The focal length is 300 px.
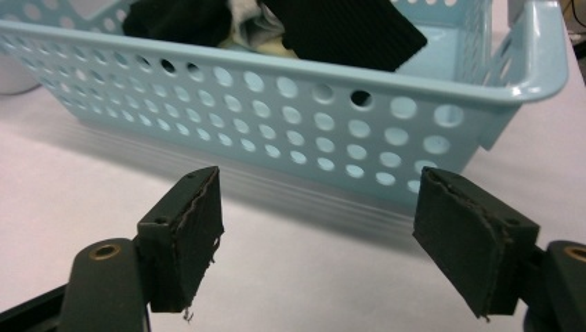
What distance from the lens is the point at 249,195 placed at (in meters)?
0.173

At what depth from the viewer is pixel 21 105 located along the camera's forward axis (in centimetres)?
25.3

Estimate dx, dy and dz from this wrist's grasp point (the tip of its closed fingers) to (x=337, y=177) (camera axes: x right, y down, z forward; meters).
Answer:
(0.015, 0.000, 0.046)

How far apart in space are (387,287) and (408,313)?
0.042 ft

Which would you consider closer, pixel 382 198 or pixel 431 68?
pixel 382 198

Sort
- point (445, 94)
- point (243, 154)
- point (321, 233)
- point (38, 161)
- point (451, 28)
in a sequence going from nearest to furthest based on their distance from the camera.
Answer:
point (445, 94), point (321, 233), point (243, 154), point (38, 161), point (451, 28)

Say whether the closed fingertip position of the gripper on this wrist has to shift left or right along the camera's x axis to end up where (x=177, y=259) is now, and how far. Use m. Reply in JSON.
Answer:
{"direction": "left", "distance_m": 0.034}

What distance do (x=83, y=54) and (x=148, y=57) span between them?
49 mm

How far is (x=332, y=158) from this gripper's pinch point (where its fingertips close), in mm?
37

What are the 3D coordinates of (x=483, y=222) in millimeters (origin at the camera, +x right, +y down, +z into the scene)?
(44, 13, 69)

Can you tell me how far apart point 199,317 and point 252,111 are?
97 mm

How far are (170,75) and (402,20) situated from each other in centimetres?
12.0

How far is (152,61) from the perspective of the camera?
138 mm

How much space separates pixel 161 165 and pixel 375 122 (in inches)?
5.59

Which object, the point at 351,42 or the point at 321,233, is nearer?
the point at 321,233

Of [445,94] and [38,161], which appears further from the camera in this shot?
[38,161]

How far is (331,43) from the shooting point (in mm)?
190

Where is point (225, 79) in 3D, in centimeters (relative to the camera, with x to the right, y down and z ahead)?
(-2.9, -3.7, 13.0)

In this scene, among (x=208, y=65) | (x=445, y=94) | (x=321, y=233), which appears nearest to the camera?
(x=445, y=94)

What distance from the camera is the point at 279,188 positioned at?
17.3 centimetres

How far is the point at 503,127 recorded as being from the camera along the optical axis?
98 millimetres

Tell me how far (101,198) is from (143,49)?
103 millimetres

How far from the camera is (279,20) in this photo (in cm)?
22.6

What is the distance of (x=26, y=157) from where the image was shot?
21.4 centimetres

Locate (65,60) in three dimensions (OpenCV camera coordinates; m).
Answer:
(-0.127, -0.059, 0.167)

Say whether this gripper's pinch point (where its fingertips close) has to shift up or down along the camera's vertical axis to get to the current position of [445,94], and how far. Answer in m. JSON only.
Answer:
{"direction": "up", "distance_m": 0.029}

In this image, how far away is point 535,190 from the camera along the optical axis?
0.157 metres
